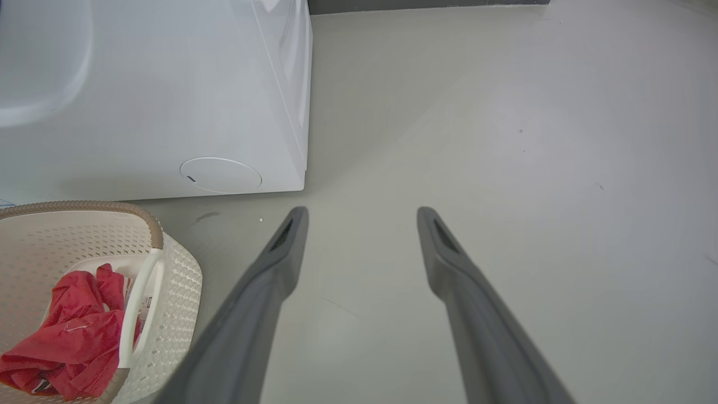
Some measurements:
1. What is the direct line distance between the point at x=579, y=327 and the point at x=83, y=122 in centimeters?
67.9
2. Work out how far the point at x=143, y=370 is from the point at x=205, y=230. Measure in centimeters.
23.7
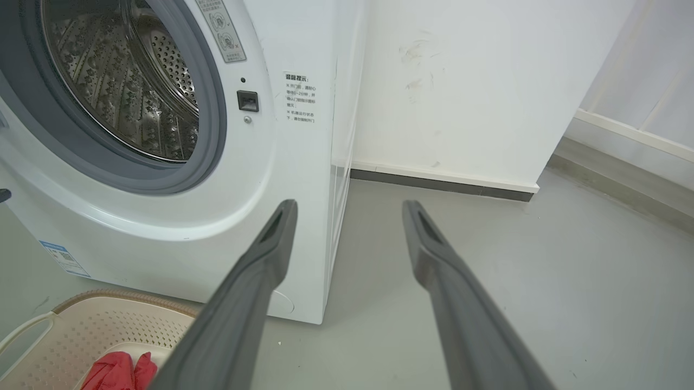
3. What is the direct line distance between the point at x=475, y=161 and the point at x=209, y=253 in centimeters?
84.3
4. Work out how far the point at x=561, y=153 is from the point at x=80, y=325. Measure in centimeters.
165.3
